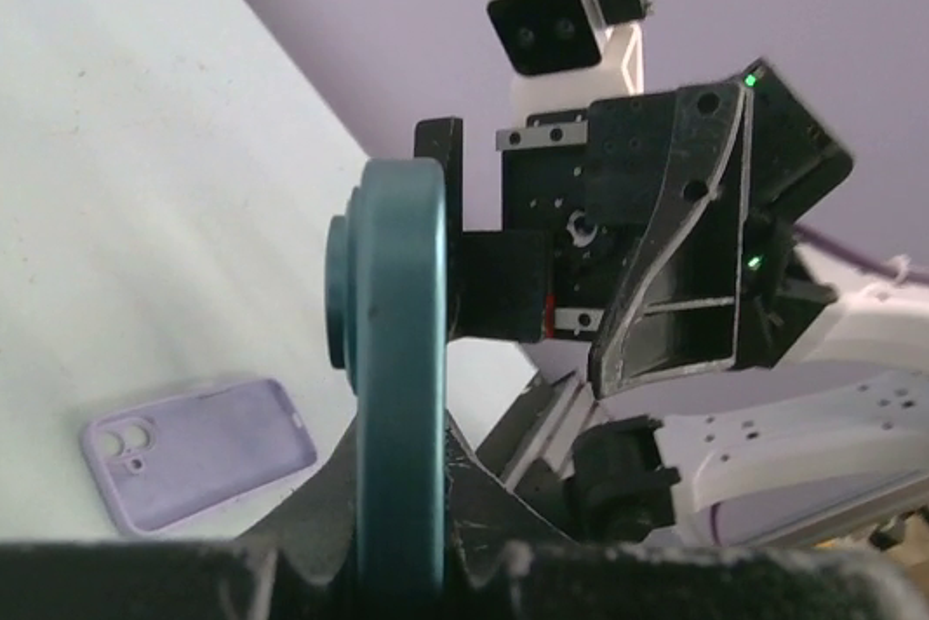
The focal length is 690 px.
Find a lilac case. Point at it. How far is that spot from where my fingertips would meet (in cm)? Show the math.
Where the fingertips would meet: at (400, 408), depth ≈ 14.9 cm
Lilac case: at (169, 458), depth ≈ 40.2 cm
Forward = object depth − fingertip depth = 40.2 − 14.9 = 25.3 cm
Right of the fingertips ≈ -13.9 cm
Down from the fingertips ≈ 6.0 cm
Total distance = √(forward² + right² + down²) = √(25.3² + (-13.9)² + 6.0²) = 29.5 cm
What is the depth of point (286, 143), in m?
0.69
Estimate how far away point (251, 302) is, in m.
0.53
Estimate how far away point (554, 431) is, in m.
0.74
